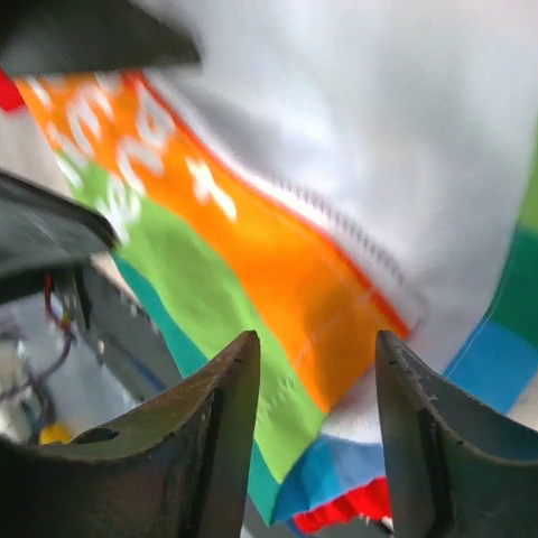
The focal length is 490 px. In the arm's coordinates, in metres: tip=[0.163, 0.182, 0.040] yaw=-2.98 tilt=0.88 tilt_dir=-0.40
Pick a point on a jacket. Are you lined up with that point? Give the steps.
Jacket: at (393, 135)
Where the gripper would land if lowered straight down: (340, 327)
Offset right in the image ≈ 0.006 m
Offset up in the image ≈ 0.059 m
Image right, in the arm's axes = (cos(yaw), sin(yaw)) = (cos(-2.98), sin(-2.98)) = (-0.987, -0.161)
Image up, in the arm's axes = (-sin(yaw), cos(yaw)) = (0.161, -0.987)
Move = offset right · image right + offset up · image up = 0.006 · (-0.987, -0.161) + 0.059 · (0.161, -0.987) = (0.004, -0.059) m
Goal = tip + move = (0.163, 0.182) + (0.004, -0.059) = (0.167, 0.123) m
Distance to move = √(0.004² + (-0.059)²) = 0.059 m
Lined up (within 0.02 m)? 0.059 ≥ 0.02, so no
